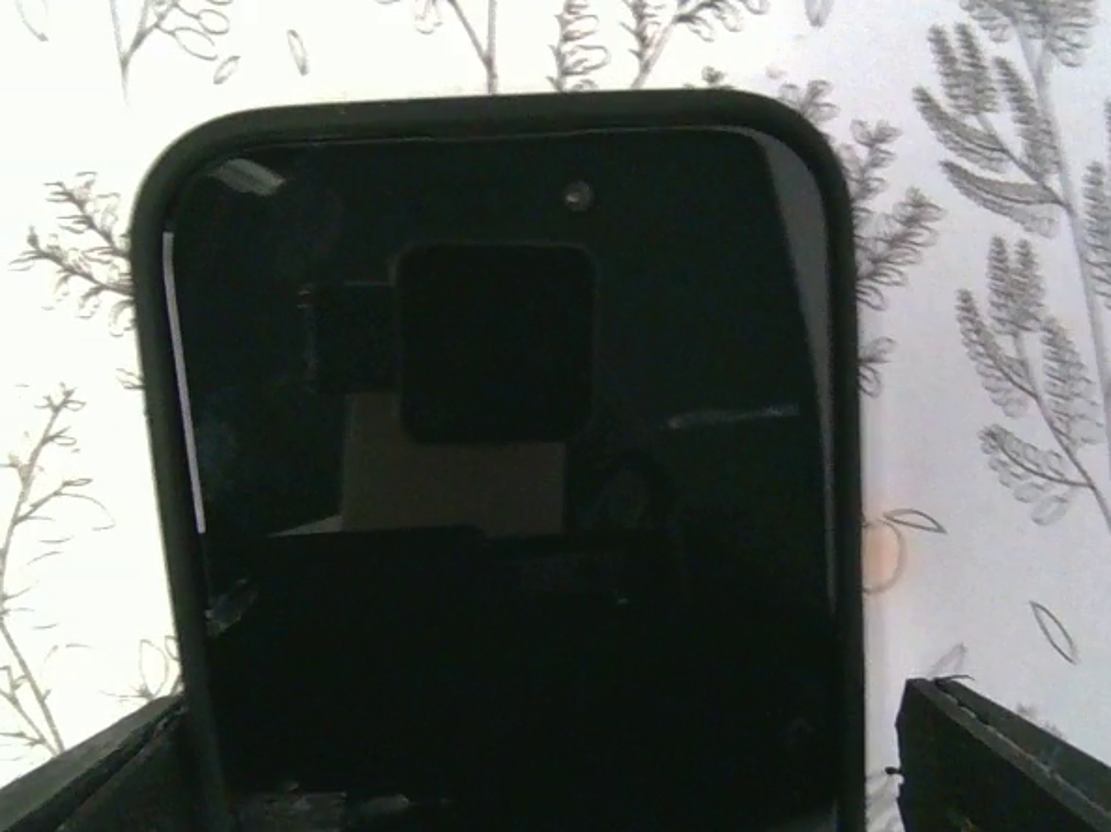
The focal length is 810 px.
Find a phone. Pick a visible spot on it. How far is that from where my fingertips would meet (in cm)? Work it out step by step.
Where the fingertips would meet: pixel (562, 736), depth ≈ 9.5 cm
Phone: pixel (494, 301), depth ≈ 9.2 cm
Ahead = object depth − fingertip depth = 9.2 − 9.5 = -0.3 cm
Right of the fingertips ≈ -0.8 cm
Down from the fingertips ≈ -5.1 cm
Total distance = √(ahead² + right² + down²) = √((-0.3)² + (-0.8)² + (-5.1)²) = 5.2 cm
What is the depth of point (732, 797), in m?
0.106
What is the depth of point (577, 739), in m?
0.101
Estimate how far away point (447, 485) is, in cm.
9.4
